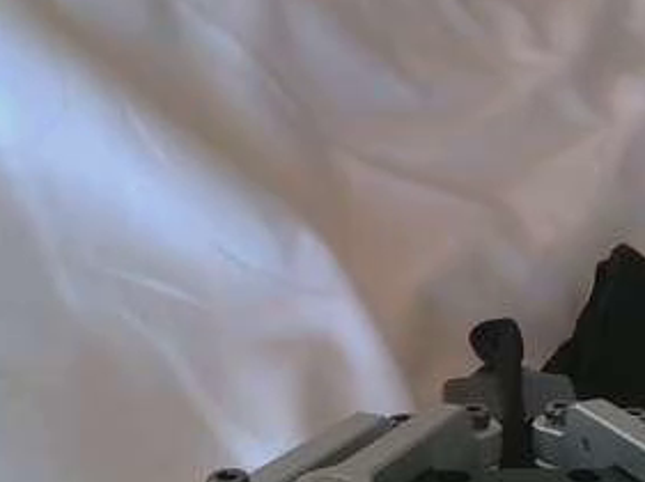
how far away is the point at (161, 352) from the point at (47, 205)
Give it in inches. A rough figure will do.
2 inches
How far are the point at (164, 262) and the point at (327, 356) from each other?
[a] 1 inch [b] 2 inches
[b] 2 inches
Which is at a greater distance from the camera, the point at (327, 356) or the point at (437, 111)?
[a] the point at (437, 111) [b] the point at (327, 356)
[a] the point at (437, 111)
Say the depth of the point at (47, 205).
[a] 6 inches [b] 15 inches [c] 24 inches [d] 9 inches
[d] 9 inches
is the camera less than 20 inches away from the point at (63, 145)
[a] No [b] Yes
[b] Yes
camera to the point at (267, 421) distance pls
[a] 8 inches [b] 2 inches [c] 1 inch [d] 4 inches
[a] 8 inches
